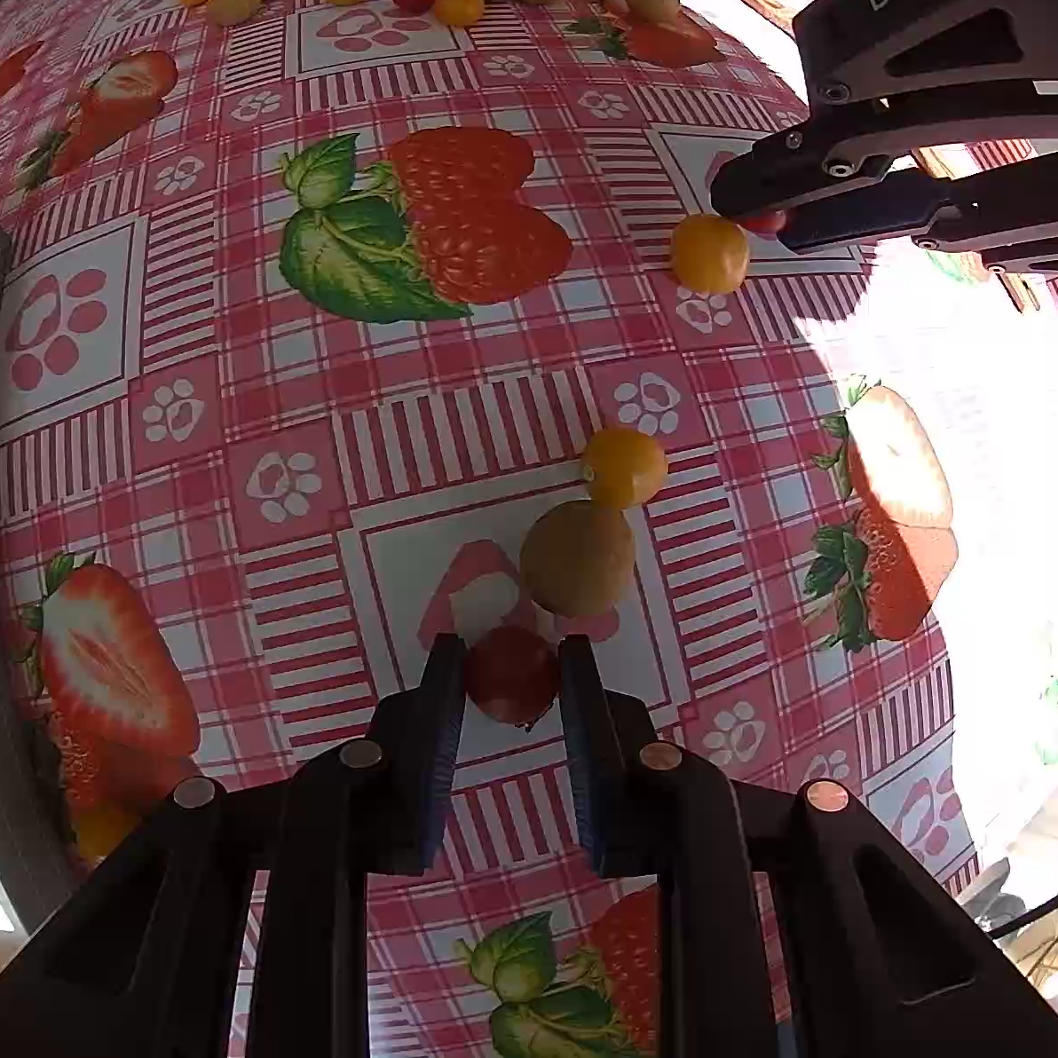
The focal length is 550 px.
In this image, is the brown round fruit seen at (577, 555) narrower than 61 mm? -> yes
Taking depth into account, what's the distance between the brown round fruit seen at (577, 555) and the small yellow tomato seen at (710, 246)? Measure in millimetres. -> 97 mm
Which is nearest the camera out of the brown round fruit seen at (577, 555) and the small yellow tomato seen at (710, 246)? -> the brown round fruit
